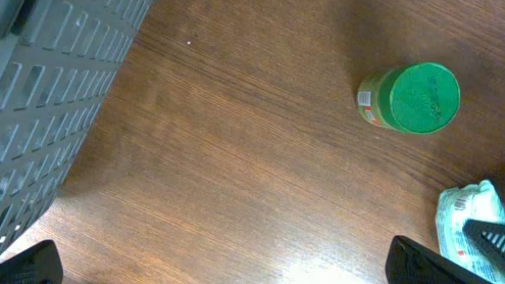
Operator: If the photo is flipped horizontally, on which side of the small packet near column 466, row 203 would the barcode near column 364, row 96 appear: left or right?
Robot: Right
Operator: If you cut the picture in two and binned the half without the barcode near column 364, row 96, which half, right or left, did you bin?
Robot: Left
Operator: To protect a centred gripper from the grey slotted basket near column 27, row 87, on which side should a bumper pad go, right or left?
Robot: Left
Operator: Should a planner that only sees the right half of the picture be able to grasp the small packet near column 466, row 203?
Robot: Yes
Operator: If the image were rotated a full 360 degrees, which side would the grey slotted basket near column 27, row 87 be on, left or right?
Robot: Left
